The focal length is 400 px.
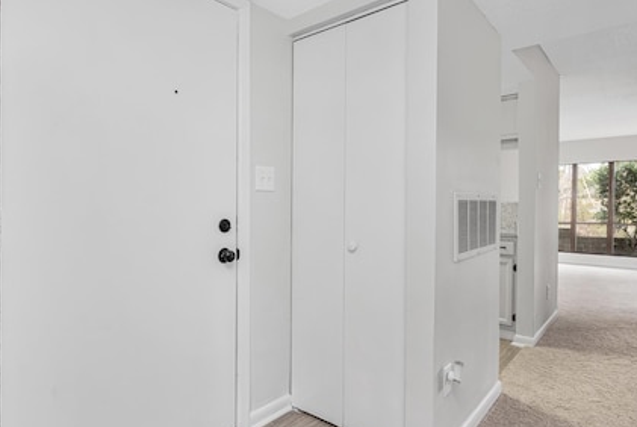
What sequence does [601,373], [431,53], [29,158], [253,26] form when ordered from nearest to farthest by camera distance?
[29,158] < [431,53] < [253,26] < [601,373]

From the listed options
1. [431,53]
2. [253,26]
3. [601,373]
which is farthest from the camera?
[601,373]

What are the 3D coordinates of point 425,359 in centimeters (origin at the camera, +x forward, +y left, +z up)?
(175, -47, -64)

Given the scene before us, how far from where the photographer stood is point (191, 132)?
5.95 feet

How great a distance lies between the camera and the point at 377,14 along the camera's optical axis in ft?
6.39

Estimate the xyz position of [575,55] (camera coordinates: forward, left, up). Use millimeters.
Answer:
(3402, -2179, 1341)

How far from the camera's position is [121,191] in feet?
5.18

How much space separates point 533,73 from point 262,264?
2.68 metres

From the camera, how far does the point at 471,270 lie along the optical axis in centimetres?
209

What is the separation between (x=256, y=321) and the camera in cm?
214

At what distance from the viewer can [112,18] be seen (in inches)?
60.9

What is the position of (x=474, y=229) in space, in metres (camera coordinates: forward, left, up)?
(2.07, -0.80, -0.08)

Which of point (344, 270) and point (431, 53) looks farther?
point (344, 270)

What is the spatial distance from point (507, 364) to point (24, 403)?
292cm

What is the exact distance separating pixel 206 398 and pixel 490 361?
5.39 feet

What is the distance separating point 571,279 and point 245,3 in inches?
264

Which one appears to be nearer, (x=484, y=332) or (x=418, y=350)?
(x=418, y=350)

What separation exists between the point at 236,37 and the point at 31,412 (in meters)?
1.78

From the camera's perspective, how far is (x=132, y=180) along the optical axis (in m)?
1.61

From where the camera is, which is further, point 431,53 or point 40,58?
point 431,53

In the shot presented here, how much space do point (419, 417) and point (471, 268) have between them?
30.4 inches

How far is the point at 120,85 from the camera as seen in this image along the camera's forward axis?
5.14 ft

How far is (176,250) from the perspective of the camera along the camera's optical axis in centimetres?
177
